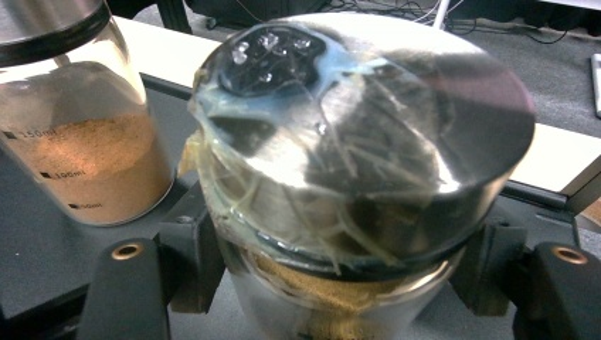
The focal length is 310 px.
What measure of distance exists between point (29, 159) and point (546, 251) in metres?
0.167

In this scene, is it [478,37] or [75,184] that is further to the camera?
[478,37]

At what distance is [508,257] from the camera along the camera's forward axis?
7.2 cm

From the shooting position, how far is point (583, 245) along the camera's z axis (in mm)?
157

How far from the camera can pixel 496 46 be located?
1616 millimetres

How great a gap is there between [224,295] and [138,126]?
0.082 metres

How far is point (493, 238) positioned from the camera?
7.1cm

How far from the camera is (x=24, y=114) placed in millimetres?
105

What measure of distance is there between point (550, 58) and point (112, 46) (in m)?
2.003

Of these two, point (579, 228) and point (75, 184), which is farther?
point (579, 228)

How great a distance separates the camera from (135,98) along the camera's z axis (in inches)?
5.14

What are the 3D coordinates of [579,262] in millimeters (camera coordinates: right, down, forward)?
(58, 19, 63)

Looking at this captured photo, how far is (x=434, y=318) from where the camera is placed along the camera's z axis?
0.424 feet

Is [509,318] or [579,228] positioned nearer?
[509,318]

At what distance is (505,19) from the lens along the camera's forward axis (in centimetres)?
167.7

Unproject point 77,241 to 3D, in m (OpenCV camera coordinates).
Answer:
(-0.111, 0.035, 0.152)

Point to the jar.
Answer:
(355, 176)

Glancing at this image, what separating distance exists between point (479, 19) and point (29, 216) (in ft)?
6.986
